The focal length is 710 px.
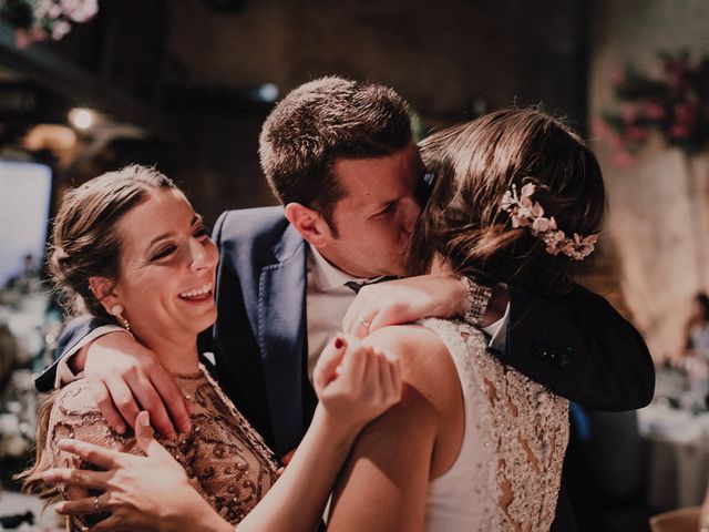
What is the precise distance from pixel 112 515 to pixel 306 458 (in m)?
0.44

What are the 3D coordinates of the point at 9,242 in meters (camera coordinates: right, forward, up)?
(-3.30, 6.83, 0.23)

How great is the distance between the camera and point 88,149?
8.40 meters

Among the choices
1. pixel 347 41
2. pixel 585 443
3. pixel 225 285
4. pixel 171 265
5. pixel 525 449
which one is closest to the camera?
pixel 525 449

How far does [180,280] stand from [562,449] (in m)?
0.90

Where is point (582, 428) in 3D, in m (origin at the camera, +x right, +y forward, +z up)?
(1.25, 3.91, -0.89)

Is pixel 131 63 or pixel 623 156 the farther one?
pixel 131 63

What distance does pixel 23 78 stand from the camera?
6.16 m

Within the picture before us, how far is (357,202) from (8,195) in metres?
5.88

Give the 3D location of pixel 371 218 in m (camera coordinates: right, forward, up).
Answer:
(0.04, 1.76, 0.12)

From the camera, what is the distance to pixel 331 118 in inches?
67.7

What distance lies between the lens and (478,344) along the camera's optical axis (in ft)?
3.87

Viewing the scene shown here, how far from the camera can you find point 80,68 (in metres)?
6.87

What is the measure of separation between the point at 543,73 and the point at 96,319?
8655 millimetres

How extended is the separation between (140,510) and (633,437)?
3440 mm

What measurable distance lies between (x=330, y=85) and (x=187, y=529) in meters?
1.08

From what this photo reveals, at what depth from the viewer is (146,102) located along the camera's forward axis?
9016 mm

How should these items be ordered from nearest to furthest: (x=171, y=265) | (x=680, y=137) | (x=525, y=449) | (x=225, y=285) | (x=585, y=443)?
1. (x=525, y=449)
2. (x=171, y=265)
3. (x=225, y=285)
4. (x=585, y=443)
5. (x=680, y=137)

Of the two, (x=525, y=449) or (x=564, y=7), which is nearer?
(x=525, y=449)

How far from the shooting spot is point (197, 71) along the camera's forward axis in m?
10.2

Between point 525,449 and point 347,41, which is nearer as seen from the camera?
point 525,449

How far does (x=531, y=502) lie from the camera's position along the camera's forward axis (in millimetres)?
1218

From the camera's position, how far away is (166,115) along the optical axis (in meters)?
9.68
